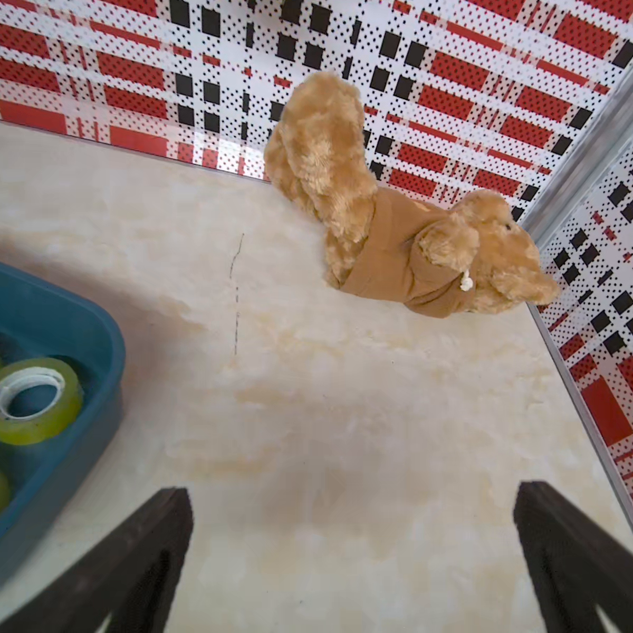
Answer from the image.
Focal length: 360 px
the brown plush lateral offset from jaws:
right: 5.5 centimeters
the roll at (17,429) offset from the fingertips along pointing direction:
10.1 centimeters
TCP to the brown plush along tool axis:
25.7 centimeters
side shift to align with the roll at (17,429):
left: 20.3 centimeters
